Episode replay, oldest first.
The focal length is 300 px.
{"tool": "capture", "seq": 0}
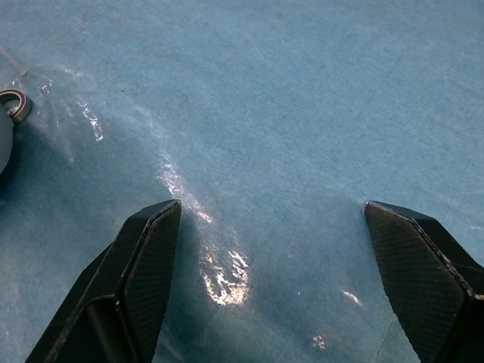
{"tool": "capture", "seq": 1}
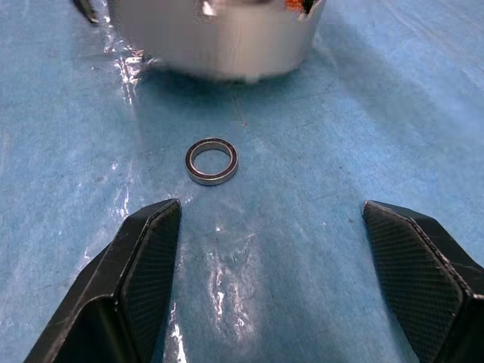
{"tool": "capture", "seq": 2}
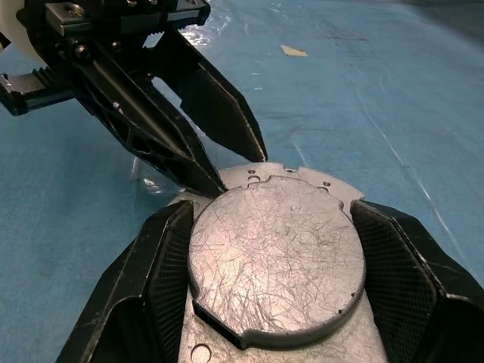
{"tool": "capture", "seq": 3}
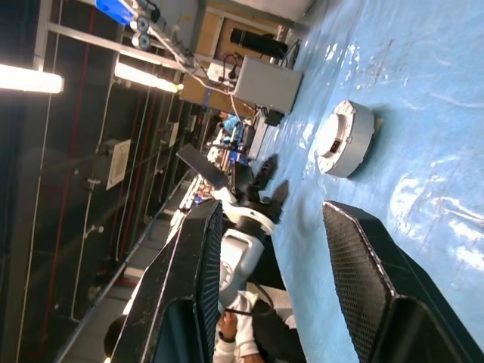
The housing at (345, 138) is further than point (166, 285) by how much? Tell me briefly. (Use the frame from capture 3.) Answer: About 26.0 cm.
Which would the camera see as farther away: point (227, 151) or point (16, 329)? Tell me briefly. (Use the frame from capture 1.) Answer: Point (227, 151) is further away.
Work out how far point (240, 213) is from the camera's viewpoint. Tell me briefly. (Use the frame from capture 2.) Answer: I'd say 9.2 cm.
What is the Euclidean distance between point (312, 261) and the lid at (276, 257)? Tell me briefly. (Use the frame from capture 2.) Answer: Somewhere around 1.0 cm.
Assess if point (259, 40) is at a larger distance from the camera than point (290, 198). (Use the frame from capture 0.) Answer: Yes.
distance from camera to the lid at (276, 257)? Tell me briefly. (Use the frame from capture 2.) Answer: 8.1 cm, roughly.
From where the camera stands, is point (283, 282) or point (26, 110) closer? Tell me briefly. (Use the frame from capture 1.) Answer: Point (283, 282), it seems.
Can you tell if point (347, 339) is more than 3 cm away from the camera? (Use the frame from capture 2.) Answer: Yes.
